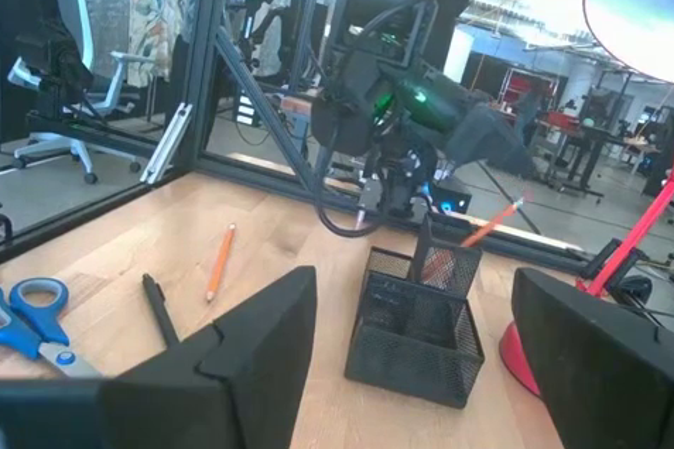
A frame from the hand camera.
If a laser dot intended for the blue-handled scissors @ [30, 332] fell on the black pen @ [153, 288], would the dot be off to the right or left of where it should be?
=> right
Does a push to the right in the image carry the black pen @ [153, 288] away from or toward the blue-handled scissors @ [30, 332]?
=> away from
